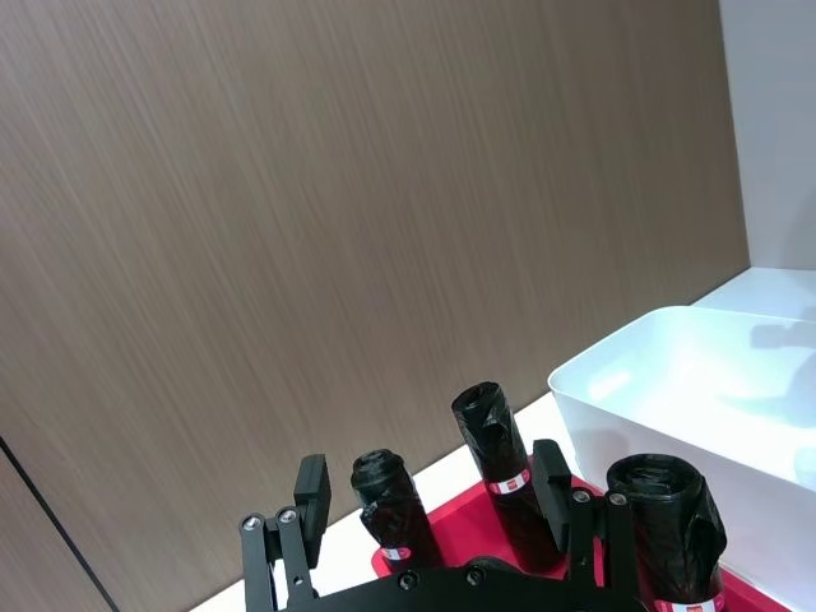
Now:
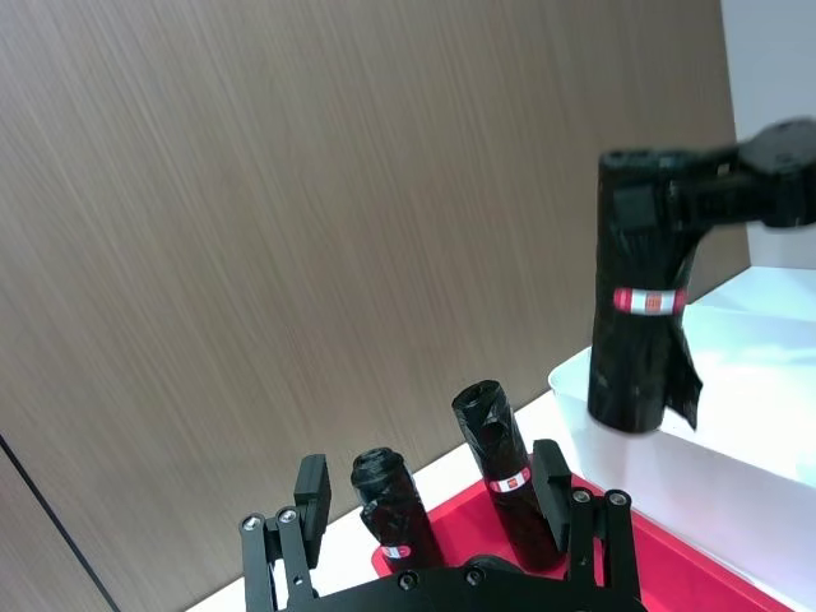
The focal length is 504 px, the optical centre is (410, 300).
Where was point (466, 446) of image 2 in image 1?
[465, 448]
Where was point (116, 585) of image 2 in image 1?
[116, 587]
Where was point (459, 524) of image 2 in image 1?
[459, 525]
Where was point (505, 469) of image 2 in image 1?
[505, 471]
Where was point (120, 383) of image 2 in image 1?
[120, 385]
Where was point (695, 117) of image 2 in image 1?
[694, 119]
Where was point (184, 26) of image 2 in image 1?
[184, 28]
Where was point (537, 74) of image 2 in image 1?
[536, 76]
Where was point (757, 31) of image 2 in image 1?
[756, 32]
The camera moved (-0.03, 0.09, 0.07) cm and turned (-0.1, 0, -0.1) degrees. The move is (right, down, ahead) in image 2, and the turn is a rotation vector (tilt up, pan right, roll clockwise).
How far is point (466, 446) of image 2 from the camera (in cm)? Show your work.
Match in image 1: (465, 448)
Lens distortion: small
With the camera's turn undone = (465, 448) rotated by (0.1, 0, 0.1) degrees = (465, 447)
Disparity in x = 465 - 466 = -1 px, too small to triangulate
Estimated depth ≈ 63.0 cm
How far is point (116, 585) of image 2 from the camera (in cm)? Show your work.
Match in image 1: (116, 587)
Lens distortion: small
With the camera's turn undone = (116, 587) rotated by (0.1, 0, 0.1) degrees = (116, 585)
Disparity in x = 116 - 116 = 0 px, too small to triangulate
Estimated depth ≈ 48.0 cm
